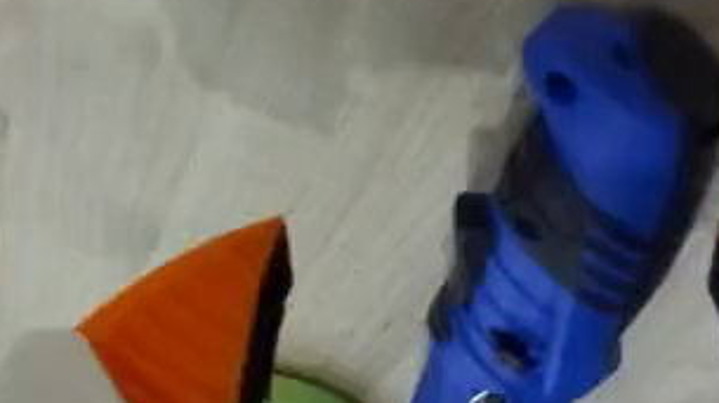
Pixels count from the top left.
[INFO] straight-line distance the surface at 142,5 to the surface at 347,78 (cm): 4.5
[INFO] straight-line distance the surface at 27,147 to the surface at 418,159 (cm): 10.2
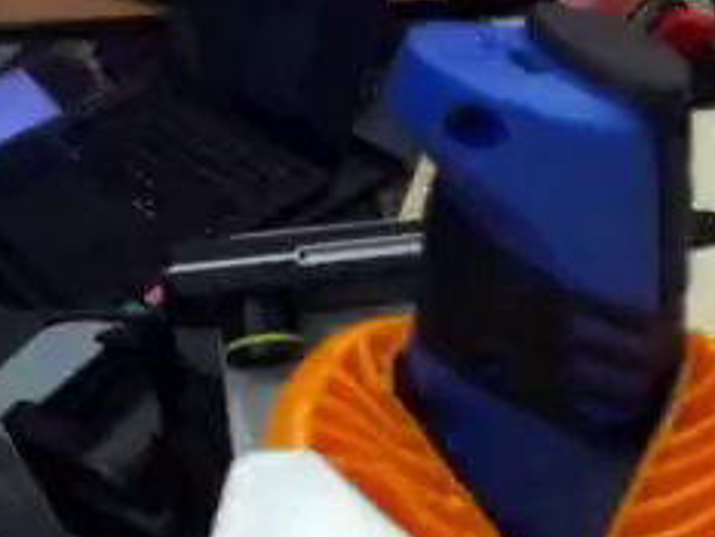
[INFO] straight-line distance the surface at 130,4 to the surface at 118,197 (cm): 74.1
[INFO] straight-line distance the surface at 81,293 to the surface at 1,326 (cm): 40.4
